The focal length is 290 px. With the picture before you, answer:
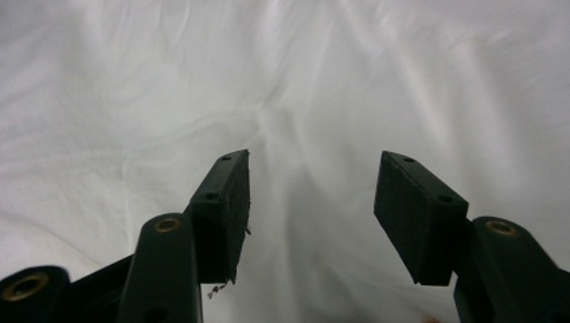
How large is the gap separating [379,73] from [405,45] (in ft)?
0.123

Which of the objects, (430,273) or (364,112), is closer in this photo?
(430,273)

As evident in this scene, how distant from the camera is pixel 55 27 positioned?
0.256 metres

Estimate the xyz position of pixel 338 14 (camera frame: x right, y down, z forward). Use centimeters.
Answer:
(4.5, -12.3, 24.3)

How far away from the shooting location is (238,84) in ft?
0.701

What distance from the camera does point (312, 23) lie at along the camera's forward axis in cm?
23.7

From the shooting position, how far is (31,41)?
0.820 ft

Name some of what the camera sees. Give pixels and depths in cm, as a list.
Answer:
- wrinkled garment (289, 81): 21.0 cm

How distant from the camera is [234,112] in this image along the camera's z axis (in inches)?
8.09

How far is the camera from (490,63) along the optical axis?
21.1cm

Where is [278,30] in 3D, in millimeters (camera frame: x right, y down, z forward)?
(-4, -105, 234)

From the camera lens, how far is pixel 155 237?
0.064 metres

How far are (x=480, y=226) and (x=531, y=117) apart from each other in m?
0.173

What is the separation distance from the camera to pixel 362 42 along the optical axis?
22.6 cm

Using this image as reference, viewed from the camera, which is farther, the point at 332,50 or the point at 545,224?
the point at 332,50

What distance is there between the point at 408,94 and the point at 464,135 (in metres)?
0.044

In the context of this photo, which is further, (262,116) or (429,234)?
(262,116)

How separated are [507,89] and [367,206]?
0.440ft
